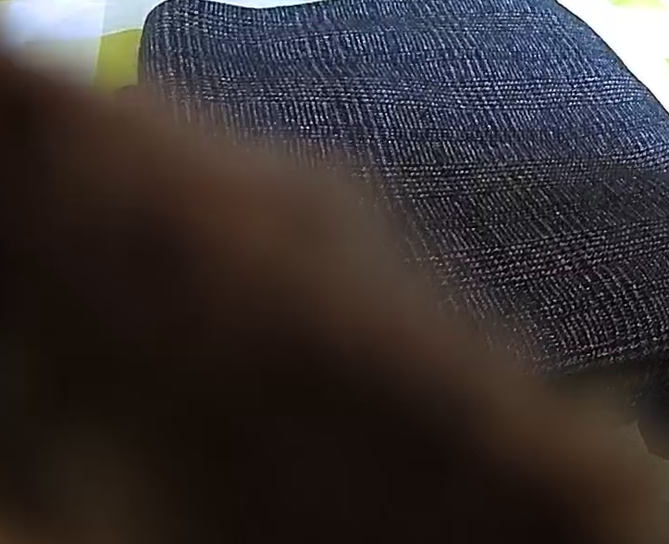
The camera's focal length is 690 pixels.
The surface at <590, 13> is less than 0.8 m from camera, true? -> Yes.
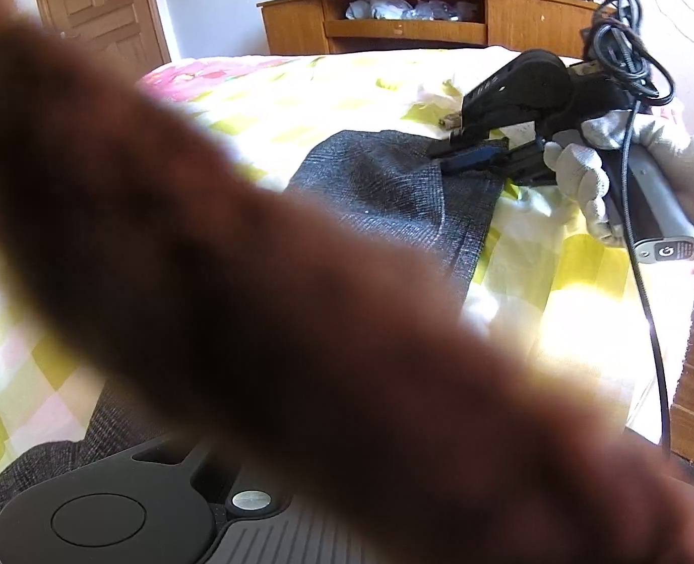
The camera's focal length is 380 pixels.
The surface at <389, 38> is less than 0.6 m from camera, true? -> No.
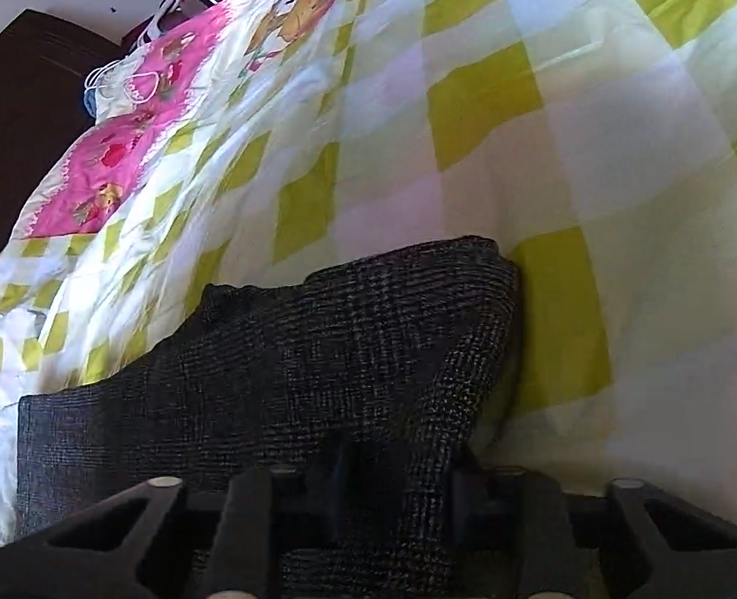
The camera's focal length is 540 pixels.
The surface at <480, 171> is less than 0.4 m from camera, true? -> Yes.
